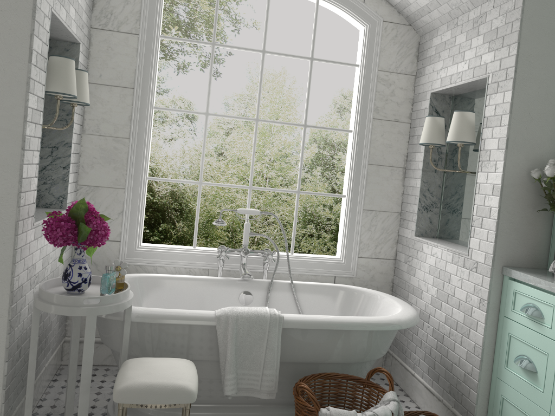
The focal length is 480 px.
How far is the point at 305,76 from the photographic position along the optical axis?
8.89 metres

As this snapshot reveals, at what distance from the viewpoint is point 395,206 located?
3.90 meters

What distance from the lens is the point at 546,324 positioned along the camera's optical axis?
2.40 meters

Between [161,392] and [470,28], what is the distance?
2.84 metres

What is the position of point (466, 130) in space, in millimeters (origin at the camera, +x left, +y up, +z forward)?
(-1182, 357, 3004)

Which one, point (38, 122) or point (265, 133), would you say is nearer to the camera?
point (38, 122)

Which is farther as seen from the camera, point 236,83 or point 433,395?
point 236,83

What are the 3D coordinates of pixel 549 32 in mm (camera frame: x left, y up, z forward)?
(-1542, 878, 2718)

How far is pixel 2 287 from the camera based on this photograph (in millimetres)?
2248

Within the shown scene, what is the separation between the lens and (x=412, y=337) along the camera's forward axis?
3544 mm

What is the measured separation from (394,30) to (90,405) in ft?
11.3

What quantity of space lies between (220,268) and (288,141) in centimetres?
564

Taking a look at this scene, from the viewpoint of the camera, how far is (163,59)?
8.39 m

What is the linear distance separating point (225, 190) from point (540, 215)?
21.1 feet

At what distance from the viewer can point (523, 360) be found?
2.50 m

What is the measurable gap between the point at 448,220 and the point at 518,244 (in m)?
0.80

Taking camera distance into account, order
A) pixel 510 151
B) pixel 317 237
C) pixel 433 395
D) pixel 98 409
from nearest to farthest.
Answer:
pixel 510 151 < pixel 98 409 < pixel 433 395 < pixel 317 237

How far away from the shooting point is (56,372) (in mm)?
3346

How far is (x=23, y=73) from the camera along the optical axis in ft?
7.26

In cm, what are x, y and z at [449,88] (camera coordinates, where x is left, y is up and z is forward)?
(-120, 70, 336)

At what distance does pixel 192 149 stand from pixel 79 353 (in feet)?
17.8

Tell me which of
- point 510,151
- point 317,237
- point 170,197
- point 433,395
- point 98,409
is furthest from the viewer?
point 317,237

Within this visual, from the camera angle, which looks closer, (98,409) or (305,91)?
(98,409)
